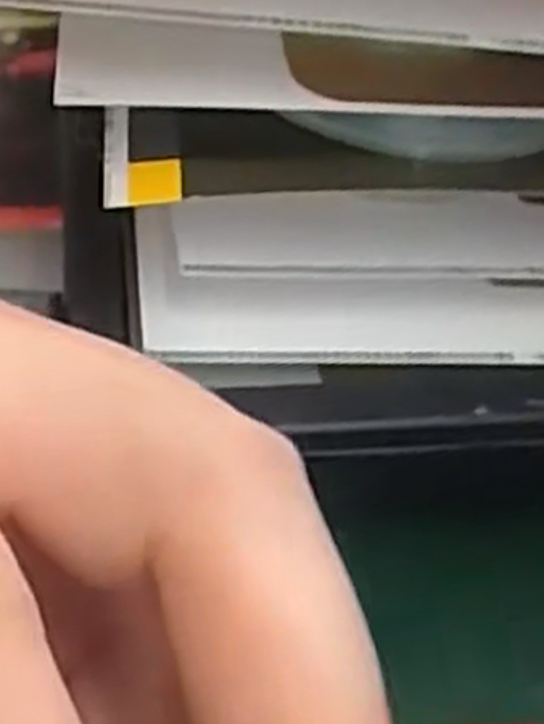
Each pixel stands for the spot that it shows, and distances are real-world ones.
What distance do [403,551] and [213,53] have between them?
0.203 m

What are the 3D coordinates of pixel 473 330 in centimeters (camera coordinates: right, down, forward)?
(5.9, -0.9, 34.3)

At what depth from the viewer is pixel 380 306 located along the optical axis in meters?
0.338

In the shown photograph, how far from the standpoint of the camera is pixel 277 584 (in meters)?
0.113

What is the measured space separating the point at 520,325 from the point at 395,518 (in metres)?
0.085

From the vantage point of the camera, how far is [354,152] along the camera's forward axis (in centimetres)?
30.0

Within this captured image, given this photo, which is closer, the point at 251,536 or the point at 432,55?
the point at 251,536

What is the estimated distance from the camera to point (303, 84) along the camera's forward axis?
0.875ft

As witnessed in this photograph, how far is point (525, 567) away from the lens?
0.399 meters

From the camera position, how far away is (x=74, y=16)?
24.7 centimetres

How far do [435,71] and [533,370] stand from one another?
0.109 metres

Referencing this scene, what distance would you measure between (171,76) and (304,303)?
9.2 cm

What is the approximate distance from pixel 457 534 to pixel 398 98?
0.570 ft

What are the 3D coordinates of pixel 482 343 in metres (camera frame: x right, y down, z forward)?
(0.061, -0.006, 0.340)

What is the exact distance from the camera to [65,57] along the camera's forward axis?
0.257 metres

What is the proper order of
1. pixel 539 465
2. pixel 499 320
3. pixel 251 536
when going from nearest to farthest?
pixel 251 536 < pixel 499 320 < pixel 539 465

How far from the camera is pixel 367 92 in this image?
0.271 m

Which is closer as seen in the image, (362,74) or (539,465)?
(362,74)

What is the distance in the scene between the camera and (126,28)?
251mm

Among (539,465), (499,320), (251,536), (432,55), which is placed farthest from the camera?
(539,465)

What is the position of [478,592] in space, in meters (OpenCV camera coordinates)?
(0.069, 0.077, 0.404)

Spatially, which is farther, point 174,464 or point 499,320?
point 499,320
